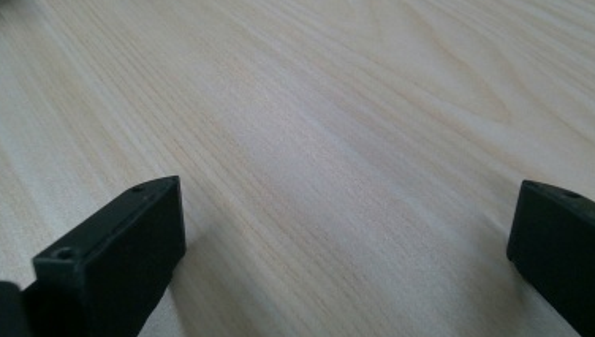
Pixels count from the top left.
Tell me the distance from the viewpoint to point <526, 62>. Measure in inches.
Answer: 5.0 in.
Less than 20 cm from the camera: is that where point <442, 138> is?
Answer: Yes.
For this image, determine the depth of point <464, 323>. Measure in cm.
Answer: 8.9 cm.
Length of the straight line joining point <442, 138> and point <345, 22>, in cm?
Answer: 6.2 cm.
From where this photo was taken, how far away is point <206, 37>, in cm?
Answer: 13.6 cm.
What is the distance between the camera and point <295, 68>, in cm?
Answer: 12.8 cm.
